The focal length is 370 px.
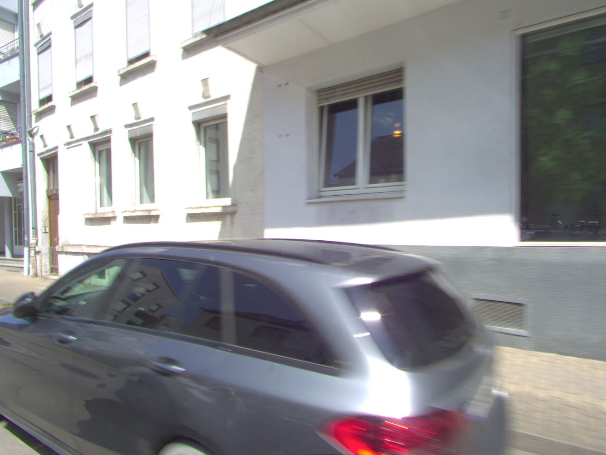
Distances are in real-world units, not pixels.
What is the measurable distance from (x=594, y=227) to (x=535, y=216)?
64 centimetres

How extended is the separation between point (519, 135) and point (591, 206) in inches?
42.7

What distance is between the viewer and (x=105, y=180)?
35.0 ft

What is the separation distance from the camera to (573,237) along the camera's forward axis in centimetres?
383

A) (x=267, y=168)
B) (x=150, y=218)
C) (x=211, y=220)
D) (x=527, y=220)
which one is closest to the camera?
(x=527, y=220)

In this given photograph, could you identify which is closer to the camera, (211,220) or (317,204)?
(317,204)

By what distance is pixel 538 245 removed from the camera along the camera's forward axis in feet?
13.0

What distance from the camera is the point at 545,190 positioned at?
4.17 meters

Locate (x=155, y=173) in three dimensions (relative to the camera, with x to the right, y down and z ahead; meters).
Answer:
(-3.22, -1.12, 8.38)

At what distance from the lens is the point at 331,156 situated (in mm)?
7205

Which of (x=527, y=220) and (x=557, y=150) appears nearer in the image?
(x=557, y=150)

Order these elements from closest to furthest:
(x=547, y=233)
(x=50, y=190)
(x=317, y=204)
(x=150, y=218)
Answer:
(x=547, y=233), (x=317, y=204), (x=150, y=218), (x=50, y=190)

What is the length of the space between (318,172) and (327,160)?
384 mm

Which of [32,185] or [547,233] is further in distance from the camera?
[32,185]

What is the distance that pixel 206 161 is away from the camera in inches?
309

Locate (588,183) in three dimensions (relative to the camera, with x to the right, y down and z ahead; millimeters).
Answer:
(3131, -466, 3903)

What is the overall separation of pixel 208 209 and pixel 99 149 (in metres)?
5.14

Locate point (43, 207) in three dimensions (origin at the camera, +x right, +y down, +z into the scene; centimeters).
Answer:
(-812, -58, 1223)

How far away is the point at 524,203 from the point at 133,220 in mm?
8101

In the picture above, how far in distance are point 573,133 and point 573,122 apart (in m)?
0.18

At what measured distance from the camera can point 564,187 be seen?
158 inches

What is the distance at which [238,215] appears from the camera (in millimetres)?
6939

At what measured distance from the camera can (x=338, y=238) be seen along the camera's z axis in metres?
5.53
